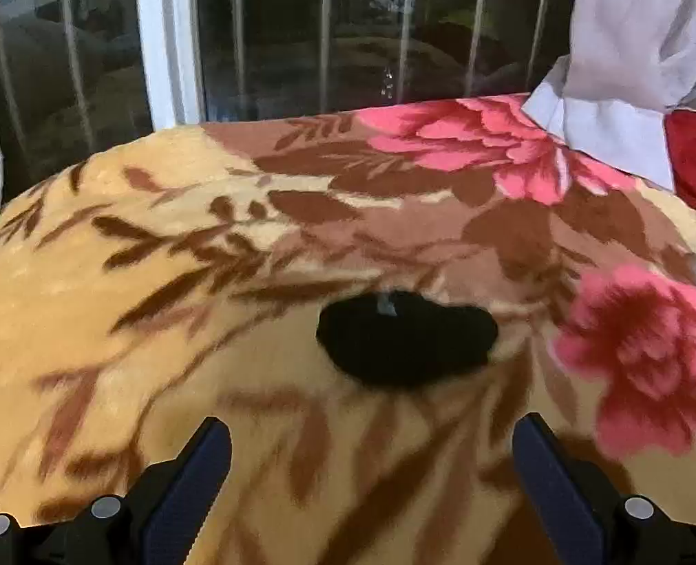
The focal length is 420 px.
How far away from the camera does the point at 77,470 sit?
0.164 meters

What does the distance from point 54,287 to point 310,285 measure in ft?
0.636

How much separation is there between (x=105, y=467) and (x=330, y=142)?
0.345m

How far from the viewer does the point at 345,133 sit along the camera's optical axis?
0.418 m

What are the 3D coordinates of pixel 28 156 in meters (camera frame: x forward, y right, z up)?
(0.454, -0.452, 0.186)

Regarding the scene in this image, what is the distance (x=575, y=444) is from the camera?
189mm

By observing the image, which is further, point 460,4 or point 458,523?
point 460,4

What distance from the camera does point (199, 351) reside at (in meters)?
0.225

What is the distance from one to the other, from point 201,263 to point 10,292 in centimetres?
16.6

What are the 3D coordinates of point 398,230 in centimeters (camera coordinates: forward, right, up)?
(31.7, 3.8, 3.9)

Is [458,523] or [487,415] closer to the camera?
[458,523]

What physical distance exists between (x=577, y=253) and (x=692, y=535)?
0.287 meters

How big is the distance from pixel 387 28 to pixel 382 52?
36mm

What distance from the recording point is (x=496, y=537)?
157 mm

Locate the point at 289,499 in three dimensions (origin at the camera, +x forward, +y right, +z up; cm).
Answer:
(16.7, -2.7, -9.4)

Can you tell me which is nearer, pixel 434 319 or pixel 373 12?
pixel 434 319

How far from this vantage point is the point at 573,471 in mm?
77

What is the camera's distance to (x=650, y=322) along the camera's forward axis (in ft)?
0.816

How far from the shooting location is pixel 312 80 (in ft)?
1.709

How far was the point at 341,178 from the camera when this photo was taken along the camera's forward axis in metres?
0.359

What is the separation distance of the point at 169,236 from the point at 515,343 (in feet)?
0.827

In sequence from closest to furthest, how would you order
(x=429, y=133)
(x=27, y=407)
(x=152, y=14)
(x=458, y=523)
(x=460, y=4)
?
(x=458, y=523) < (x=27, y=407) < (x=152, y=14) < (x=429, y=133) < (x=460, y=4)

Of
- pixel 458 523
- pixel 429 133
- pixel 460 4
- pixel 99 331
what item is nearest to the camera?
pixel 458 523
